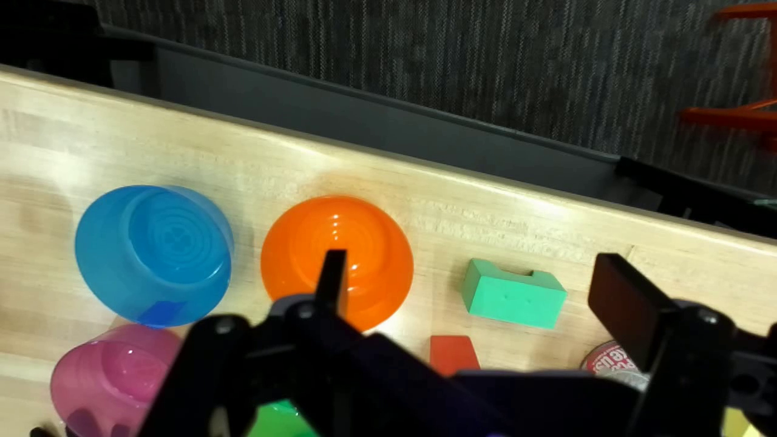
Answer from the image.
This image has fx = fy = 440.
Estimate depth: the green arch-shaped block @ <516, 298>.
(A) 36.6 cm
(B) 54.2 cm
(A)
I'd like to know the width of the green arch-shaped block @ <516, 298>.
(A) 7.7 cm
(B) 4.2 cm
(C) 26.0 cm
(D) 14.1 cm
(B)
